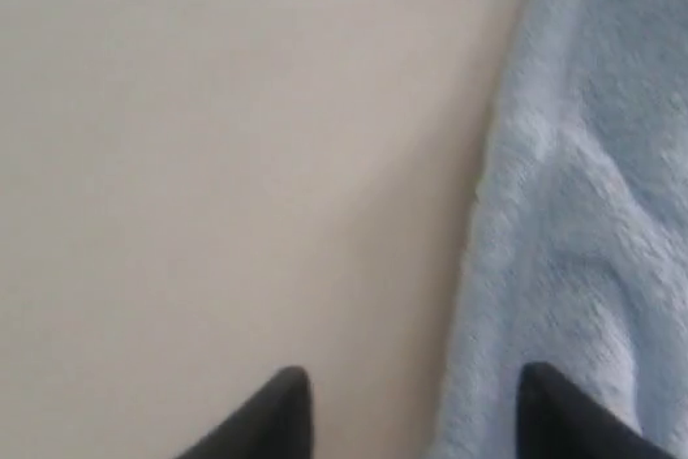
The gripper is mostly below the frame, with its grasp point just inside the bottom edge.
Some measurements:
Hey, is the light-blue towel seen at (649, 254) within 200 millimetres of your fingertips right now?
yes
